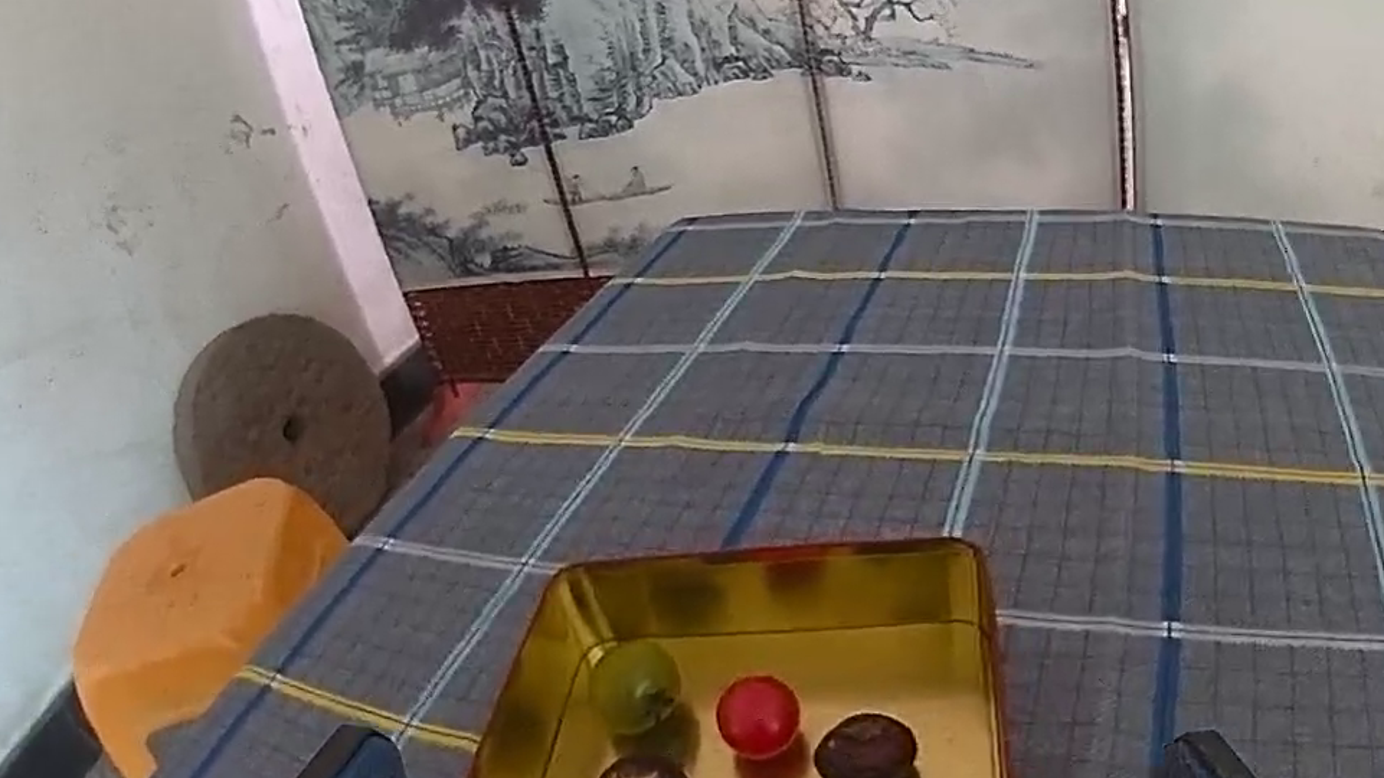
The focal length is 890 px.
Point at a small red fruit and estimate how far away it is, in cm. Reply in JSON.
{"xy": [756, 715], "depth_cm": 30.8}
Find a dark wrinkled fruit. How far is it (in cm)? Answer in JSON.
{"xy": [864, 755], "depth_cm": 28.6}
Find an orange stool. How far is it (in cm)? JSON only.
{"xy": [193, 624], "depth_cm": 70.9}
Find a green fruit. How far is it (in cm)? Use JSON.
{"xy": [635, 687], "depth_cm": 32.4}
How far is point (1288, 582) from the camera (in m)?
0.334
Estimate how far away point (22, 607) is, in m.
1.064
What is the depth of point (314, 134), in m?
1.526
